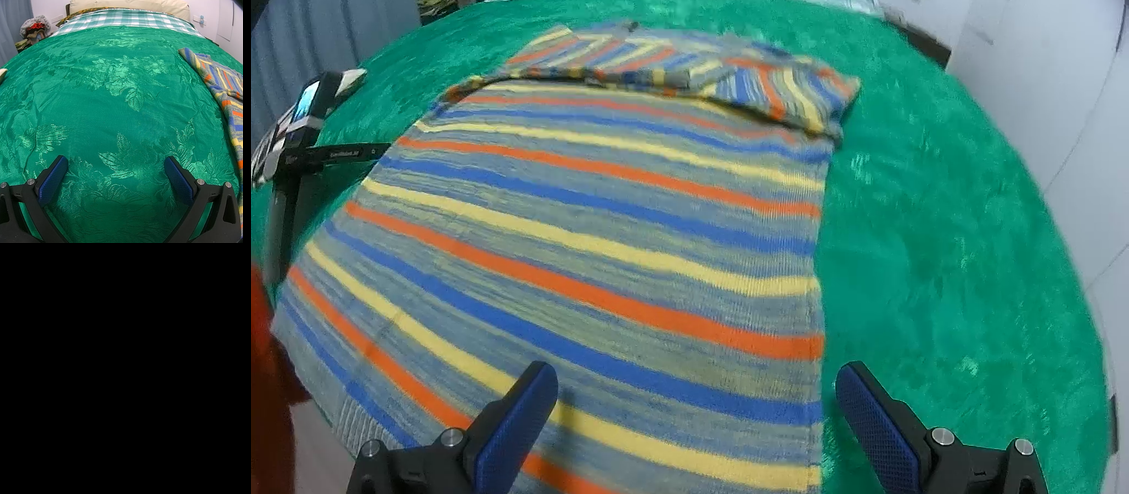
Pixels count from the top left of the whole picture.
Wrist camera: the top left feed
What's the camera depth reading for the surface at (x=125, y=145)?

Somewhere near 0.129m.

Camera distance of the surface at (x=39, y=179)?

The camera is 0.064m from the surface at (x=39, y=179).

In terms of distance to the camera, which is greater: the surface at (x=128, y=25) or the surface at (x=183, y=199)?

The surface at (x=128, y=25) is further.

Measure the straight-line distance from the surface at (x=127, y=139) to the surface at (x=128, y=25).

approx 1.018m

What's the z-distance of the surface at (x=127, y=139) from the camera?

0.133m or so.

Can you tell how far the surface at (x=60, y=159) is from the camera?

That's 0.099m.

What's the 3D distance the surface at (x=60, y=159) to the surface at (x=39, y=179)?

It comes to 0.036m.

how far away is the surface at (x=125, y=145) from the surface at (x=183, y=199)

The distance is about 0.086m.

